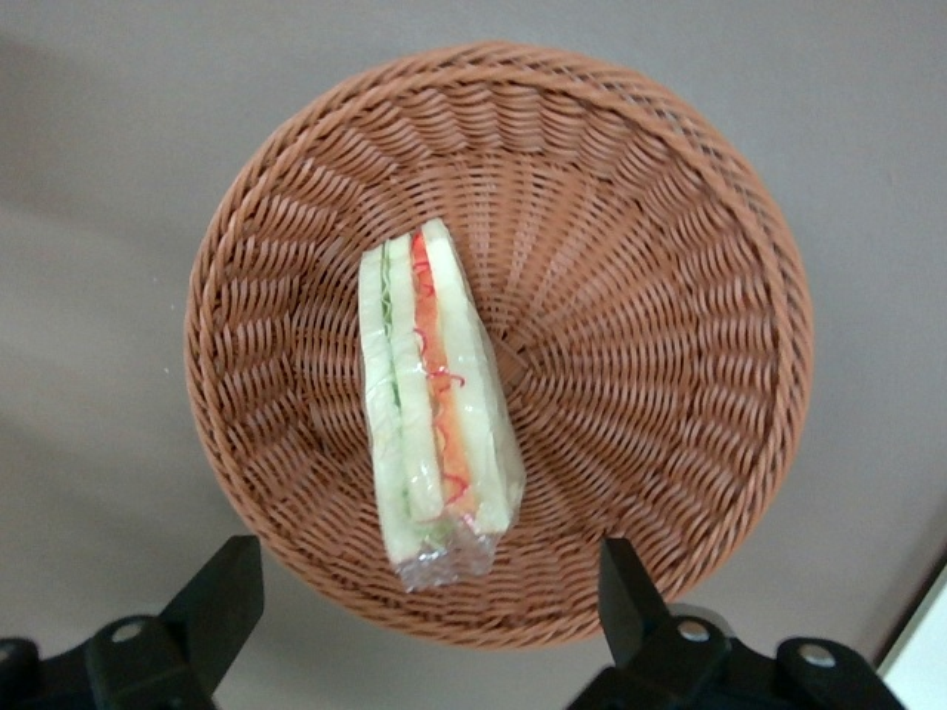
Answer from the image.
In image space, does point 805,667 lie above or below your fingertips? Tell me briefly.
Point 805,667 appears below the fingertips in the picture.
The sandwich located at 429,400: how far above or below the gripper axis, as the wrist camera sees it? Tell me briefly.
The sandwich located at 429,400 is 3 cm up.
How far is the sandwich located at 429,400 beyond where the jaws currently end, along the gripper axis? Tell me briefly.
7 cm along the approach axis.
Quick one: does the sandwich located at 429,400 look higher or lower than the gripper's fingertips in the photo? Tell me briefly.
The sandwich located at 429,400 is higher in the photo.
